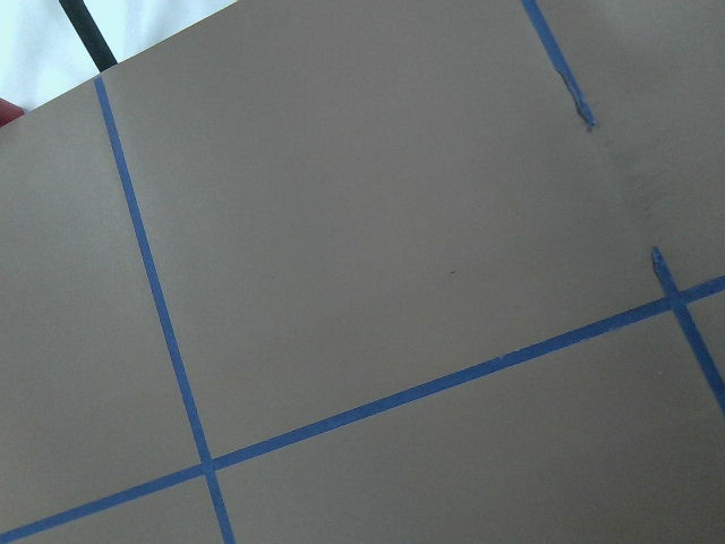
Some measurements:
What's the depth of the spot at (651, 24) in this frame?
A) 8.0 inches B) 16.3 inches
B
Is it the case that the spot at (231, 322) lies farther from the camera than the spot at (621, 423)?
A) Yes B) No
A
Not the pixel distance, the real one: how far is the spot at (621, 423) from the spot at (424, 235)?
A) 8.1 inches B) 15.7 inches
A
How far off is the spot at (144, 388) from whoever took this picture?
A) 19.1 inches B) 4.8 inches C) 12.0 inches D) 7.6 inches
A
